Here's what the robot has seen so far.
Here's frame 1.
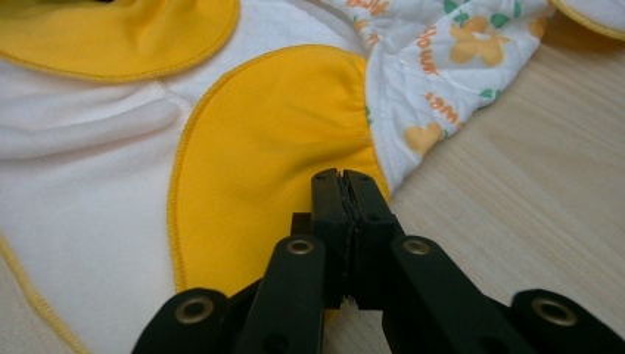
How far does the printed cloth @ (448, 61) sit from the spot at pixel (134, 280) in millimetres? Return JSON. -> {"answer_mm": 153}
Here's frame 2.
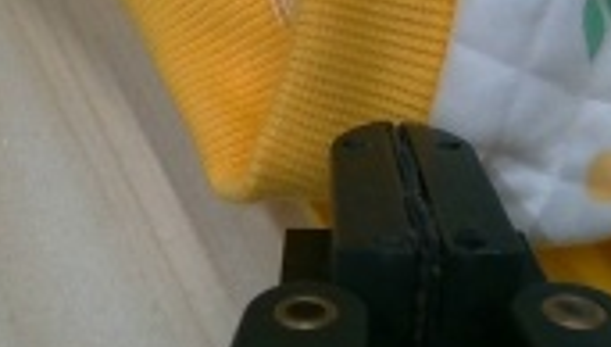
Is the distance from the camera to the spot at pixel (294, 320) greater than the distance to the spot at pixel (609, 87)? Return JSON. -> {"answer": false}
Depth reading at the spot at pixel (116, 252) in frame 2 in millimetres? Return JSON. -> {"answer_mm": 127}
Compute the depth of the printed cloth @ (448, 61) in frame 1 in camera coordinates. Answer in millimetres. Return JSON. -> {"answer_mm": 144}
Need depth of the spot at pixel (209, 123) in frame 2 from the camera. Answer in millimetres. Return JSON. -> {"answer_mm": 99}
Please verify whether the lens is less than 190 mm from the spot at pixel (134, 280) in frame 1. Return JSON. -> {"answer": true}
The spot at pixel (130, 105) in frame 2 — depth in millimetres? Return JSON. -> {"answer_mm": 136}
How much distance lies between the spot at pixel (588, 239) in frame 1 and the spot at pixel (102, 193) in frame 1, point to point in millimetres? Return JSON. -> {"answer_mm": 178}
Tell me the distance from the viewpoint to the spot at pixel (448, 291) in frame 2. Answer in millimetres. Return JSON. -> {"answer_mm": 73}
